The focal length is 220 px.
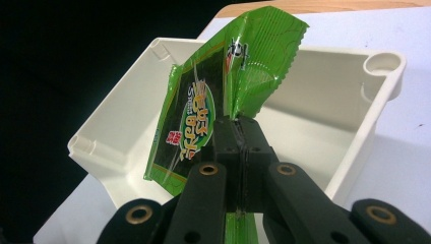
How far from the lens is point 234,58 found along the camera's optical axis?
0.11m

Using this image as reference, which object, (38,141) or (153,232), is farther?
(38,141)

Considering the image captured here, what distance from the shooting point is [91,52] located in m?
0.91

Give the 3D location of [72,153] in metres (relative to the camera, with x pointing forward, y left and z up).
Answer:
(0.266, 0.172, -0.038)

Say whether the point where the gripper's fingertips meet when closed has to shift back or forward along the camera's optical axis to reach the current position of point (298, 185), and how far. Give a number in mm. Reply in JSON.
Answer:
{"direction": "back", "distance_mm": 47}

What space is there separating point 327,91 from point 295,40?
79 millimetres

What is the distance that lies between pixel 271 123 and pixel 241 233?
0.16 m

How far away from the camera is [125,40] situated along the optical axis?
95.6 cm

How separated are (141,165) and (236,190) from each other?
252 mm

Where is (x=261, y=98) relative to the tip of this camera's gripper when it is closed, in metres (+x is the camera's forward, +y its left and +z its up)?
(0.005, -0.016, 0.021)

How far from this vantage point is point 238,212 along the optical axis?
0.08 meters

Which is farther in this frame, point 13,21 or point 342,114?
point 13,21

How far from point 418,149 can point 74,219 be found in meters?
0.41

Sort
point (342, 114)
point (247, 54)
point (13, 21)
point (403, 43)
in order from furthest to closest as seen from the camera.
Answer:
point (13, 21) > point (403, 43) > point (342, 114) > point (247, 54)

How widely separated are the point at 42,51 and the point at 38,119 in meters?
0.27

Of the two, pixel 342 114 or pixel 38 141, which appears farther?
pixel 38 141

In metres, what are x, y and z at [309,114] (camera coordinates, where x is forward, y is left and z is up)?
(0.208, -0.090, 0.008)

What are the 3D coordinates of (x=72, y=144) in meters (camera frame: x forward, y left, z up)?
(0.279, 0.180, -0.028)

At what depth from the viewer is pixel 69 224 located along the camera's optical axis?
12.72 inches

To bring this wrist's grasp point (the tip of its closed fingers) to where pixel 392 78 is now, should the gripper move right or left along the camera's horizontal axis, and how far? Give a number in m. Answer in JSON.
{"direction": "right", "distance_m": 0.083}

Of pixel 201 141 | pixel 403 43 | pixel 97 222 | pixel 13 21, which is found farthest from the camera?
pixel 13 21

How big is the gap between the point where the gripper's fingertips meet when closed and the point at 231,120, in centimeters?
0.9

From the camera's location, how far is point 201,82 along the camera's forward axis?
6.10 inches

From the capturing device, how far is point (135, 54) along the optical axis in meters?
1.00

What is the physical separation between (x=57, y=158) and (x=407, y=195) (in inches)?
46.23

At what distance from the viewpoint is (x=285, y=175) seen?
2.75 inches

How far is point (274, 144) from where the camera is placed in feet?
0.71
